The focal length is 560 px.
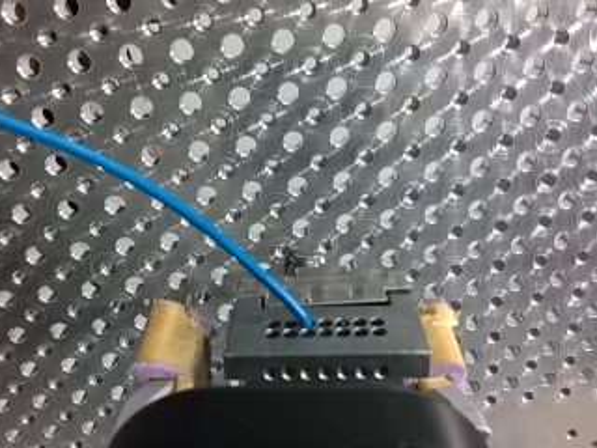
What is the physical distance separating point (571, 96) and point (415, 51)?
2.96 inches

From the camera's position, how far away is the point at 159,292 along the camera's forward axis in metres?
0.28

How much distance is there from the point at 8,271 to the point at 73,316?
38 mm

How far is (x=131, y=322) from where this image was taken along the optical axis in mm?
287

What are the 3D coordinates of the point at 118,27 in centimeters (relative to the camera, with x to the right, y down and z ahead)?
(-7.4, -8.0, 23.2)

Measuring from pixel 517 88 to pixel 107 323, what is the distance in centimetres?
22.9

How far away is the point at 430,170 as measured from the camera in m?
0.27

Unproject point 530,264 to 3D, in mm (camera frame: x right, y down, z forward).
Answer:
(119, 21, 289)

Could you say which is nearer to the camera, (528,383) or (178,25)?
(178,25)

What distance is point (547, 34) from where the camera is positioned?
24.5 centimetres

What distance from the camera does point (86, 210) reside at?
10.35 inches

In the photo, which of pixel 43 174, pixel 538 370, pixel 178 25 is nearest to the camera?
pixel 178 25

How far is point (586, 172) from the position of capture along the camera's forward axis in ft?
0.89

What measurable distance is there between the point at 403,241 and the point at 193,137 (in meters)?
0.11

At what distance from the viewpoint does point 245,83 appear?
0.24 m

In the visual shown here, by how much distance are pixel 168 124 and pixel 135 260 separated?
0.07 metres

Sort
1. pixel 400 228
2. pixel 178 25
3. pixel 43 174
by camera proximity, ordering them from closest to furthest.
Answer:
pixel 178 25, pixel 43 174, pixel 400 228

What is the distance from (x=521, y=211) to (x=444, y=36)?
0.09m

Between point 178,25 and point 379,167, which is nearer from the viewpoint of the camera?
point 178,25

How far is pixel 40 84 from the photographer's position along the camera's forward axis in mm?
238

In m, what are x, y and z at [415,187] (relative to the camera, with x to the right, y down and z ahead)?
(0.056, -0.017, 0.269)

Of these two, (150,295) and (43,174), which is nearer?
(43,174)

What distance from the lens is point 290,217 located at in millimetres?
271
